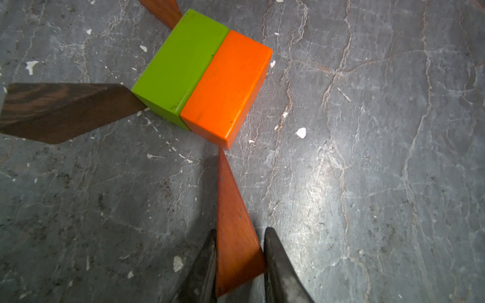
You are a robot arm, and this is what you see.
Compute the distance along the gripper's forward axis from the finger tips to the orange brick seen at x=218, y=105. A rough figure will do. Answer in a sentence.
In the gripper's forward direction, the gap from the tips to the orange brick seen at x=218, y=105 measures 3 centimeters.
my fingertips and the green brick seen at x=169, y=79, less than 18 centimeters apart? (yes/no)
Yes
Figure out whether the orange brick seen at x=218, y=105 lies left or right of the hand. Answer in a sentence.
For alignment with the orange brick seen at x=218, y=105, the direction of travel is left.
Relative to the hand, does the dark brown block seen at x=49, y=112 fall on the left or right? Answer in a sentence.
To center on the dark brown block seen at x=49, y=112, the arm must translate left.
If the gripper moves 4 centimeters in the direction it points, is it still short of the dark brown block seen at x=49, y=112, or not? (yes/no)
No
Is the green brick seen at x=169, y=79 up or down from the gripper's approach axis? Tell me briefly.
Go up.
